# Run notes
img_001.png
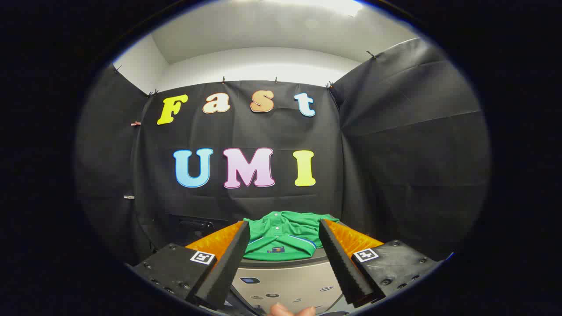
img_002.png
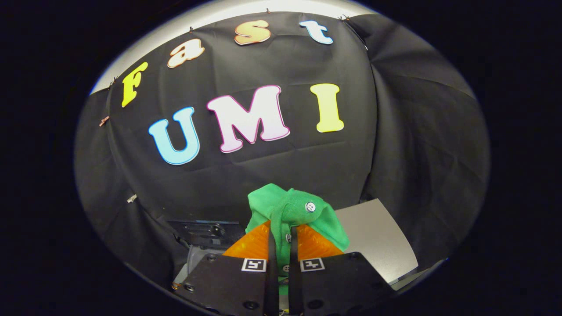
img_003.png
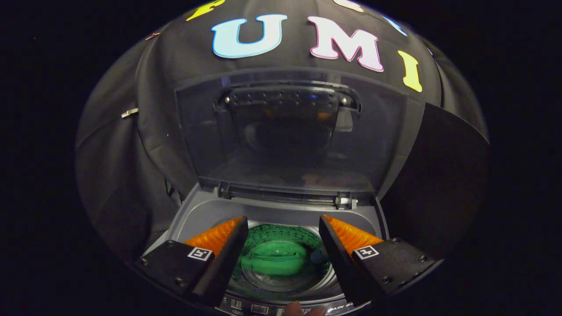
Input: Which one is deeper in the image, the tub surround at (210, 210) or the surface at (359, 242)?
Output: The tub surround at (210, 210)
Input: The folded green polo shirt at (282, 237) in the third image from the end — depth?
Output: Around 0.32 m
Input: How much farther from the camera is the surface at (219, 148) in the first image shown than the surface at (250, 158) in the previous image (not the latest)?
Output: 0.22 m
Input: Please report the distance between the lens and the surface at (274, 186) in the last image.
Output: Around 0.26 m
